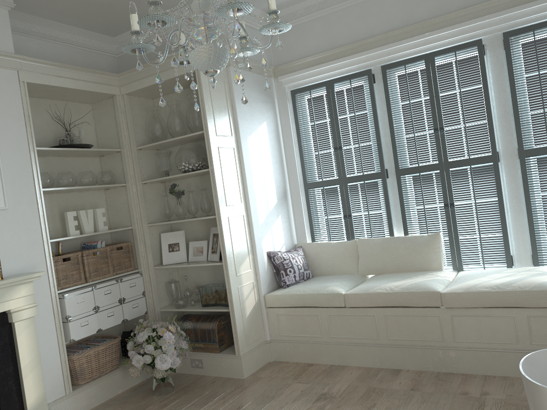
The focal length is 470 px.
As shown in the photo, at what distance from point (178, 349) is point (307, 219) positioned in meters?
1.88

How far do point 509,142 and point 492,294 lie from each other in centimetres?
137

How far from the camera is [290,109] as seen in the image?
4928mm

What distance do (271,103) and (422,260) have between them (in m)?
2.14

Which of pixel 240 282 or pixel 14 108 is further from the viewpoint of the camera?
pixel 240 282

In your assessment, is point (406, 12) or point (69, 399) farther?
point (406, 12)

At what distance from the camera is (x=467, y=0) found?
3964 millimetres

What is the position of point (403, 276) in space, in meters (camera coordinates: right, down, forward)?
(1.12, 0.62, 4.09)

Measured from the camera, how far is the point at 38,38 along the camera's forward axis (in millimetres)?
4220

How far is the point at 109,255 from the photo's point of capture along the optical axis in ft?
13.8

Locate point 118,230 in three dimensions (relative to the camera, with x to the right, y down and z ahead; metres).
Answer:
(-1.50, 0.25, 4.58)

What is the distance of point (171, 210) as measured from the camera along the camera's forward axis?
4552 millimetres

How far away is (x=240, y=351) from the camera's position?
13.1ft

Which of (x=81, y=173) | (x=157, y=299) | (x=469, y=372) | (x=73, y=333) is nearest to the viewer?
(x=469, y=372)

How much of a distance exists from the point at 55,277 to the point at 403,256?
291cm

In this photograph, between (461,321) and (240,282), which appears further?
(240,282)

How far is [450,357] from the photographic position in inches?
139

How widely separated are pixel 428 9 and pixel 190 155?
244 centimetres

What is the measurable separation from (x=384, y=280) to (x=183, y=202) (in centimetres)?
198

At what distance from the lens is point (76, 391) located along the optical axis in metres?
3.71

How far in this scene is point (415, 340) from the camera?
12.0 feet

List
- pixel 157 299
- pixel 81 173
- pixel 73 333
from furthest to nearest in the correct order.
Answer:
pixel 157 299 → pixel 81 173 → pixel 73 333

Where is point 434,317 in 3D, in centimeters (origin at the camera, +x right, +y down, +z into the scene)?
(121, 85, 357)
